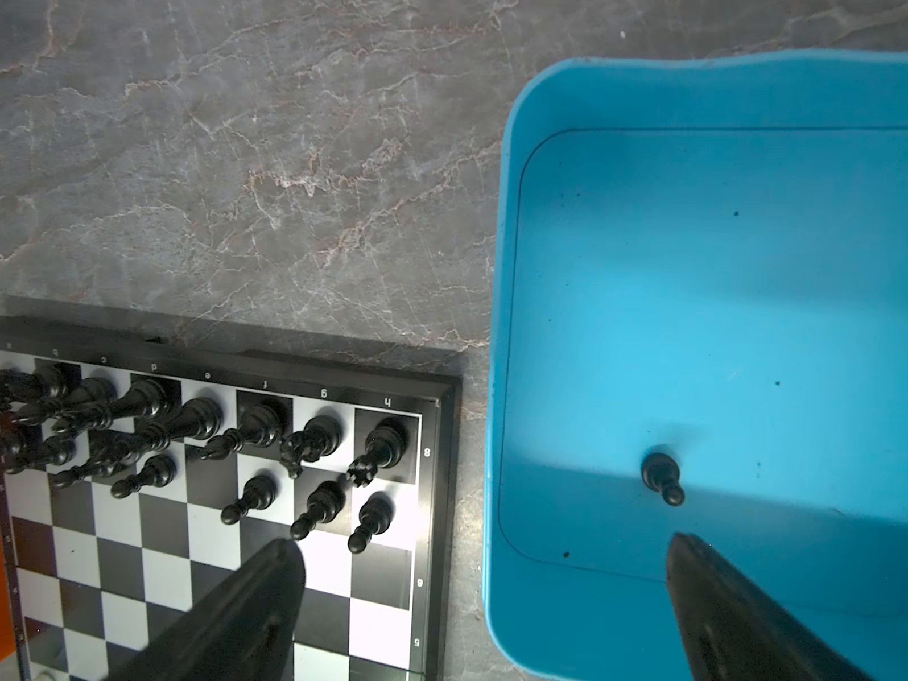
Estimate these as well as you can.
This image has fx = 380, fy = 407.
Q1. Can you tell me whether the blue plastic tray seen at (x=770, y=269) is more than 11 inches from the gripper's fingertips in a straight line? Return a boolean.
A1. false

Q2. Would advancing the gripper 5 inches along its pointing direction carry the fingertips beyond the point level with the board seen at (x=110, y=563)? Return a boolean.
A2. true

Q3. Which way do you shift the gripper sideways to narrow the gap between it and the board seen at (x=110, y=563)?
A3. left

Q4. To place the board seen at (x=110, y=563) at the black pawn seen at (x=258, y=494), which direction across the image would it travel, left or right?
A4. right

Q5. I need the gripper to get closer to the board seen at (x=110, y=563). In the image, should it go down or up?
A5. down

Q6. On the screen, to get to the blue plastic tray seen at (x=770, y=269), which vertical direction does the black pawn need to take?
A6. up

